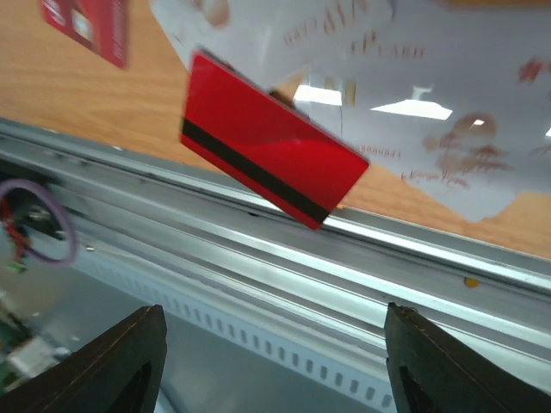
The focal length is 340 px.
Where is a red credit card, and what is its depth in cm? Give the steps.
Position in the image: (239, 128)
Edges: (188, 94), (342, 196)
Size in pixels = √((342 − 188)² + (196 − 94)²) = 185 px
Actual size ≈ 8.4 cm
Distance from the camera = focal length × actual size / size in pixels = 340 × 8.4 / 185 = 15.4 cm
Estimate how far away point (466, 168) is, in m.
0.118
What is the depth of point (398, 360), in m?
0.092
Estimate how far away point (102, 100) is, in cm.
18.8
